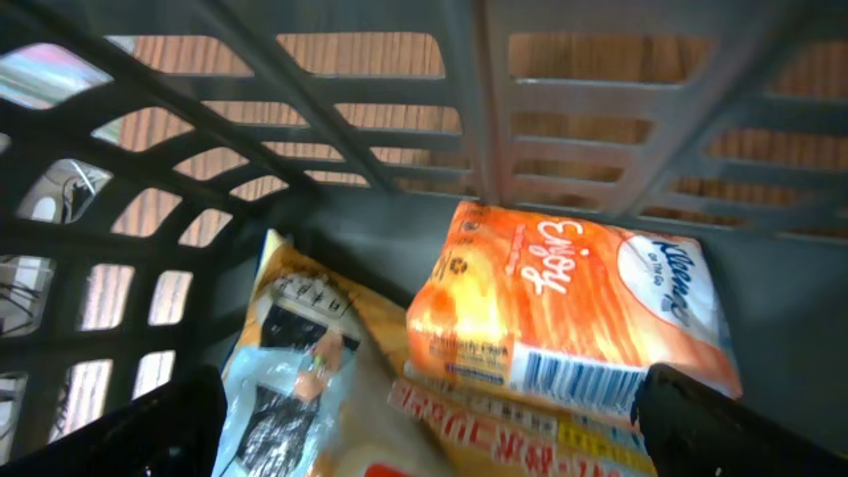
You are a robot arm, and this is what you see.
> How far must the end effector move forward until its tips are level with the barcode at (587, 384)?
0.7 cm
> Is the target, the barcode at (587, 384), left or right of where the fingers are?
right
